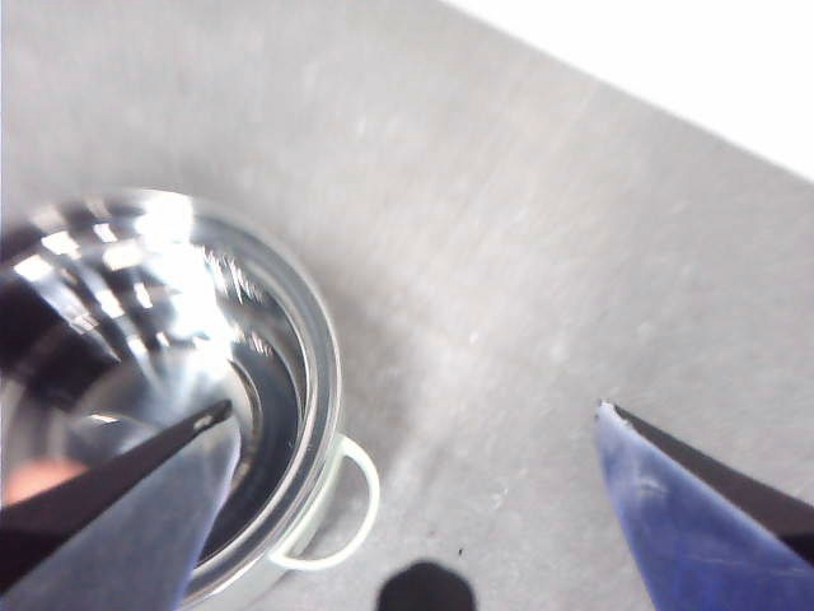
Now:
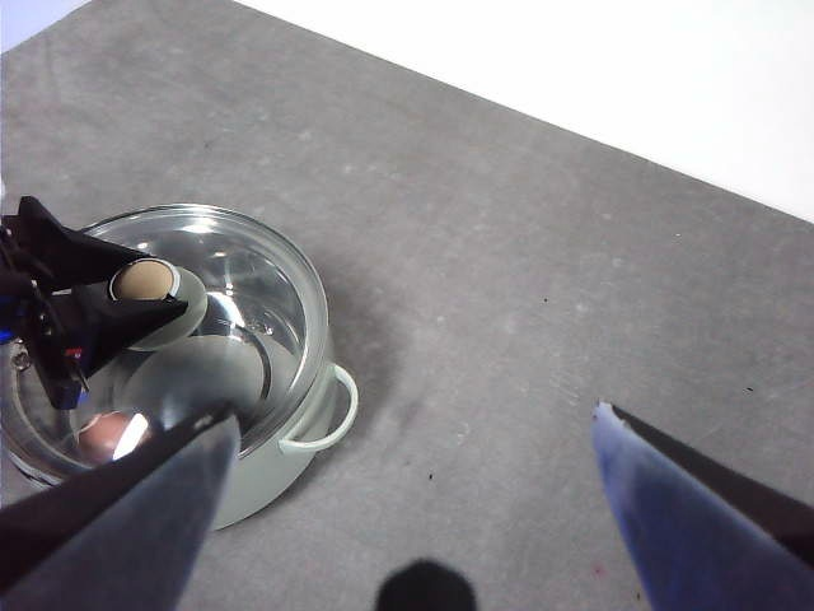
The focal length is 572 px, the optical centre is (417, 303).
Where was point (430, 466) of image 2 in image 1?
[460, 537]
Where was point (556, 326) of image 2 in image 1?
[615, 352]
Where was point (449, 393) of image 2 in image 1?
[484, 439]
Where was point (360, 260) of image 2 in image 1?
[376, 253]
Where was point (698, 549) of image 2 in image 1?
on the gripper
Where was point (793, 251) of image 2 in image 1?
out of view
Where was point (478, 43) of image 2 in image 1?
out of view
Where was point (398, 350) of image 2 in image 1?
[422, 378]
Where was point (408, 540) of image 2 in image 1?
out of view
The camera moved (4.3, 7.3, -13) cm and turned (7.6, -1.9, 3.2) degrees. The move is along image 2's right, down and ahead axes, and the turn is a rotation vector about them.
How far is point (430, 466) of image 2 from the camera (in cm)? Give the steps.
Same point in image 1: (460, 537)
Lens distortion: small
Corrected for the turn = (460, 537) rotated by (-7.6, 1.9, -3.2) degrees = (499, 629)
Parallax in y = 629 - 466 = 163 px
Pixels from centre = 629 - 303 = 326 px
Depth = (focal length × move down - pixels from centre × move ahead) / parallax = (572 × 7.3 - 326 × (-13)) / 163 = (4175.6 - (-4238)) / 163 = 8413.6 / 163 = 51.6 cm
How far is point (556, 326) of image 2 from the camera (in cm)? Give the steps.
Same point in image 1: (615, 352)
Lens distortion: small
Corrected for the turn = (615, 352) rotated by (-7.6, 1.9, -3.2) degrees = (645, 419)
Parallax in y = 419 - 326 = 93 px
Pixels from centre = 419 - 303 = 116 px
Depth = (focal length × move down - pixels from centre × move ahead) / parallax = (572 × 7.3 - 116 × (-13)) / 93 = (4175.6 - (-1508)) / 93 = 5683.6 / 93 = 61.1 cm
